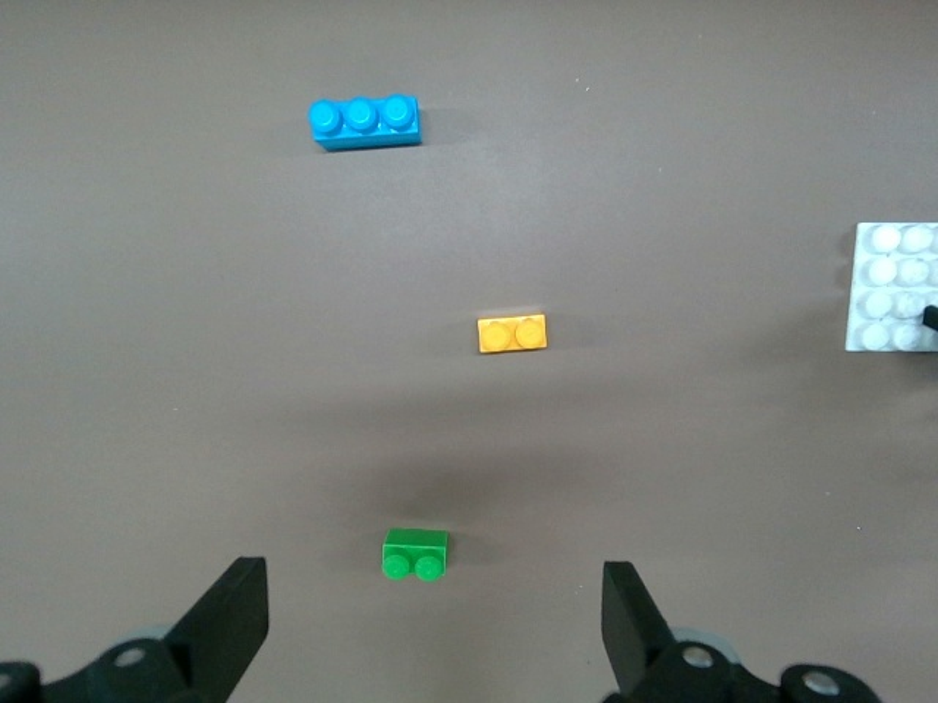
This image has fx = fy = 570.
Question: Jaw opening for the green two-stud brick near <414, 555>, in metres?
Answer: roughly 0.044 m

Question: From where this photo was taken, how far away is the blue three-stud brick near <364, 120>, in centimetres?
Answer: roughly 48.6 cm

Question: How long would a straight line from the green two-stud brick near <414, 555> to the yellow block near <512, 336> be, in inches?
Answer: roughly 9.4 in

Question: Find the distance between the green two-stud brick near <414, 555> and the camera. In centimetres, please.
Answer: roughly 56.0 cm

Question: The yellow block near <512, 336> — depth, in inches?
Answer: roughly 20.8 in

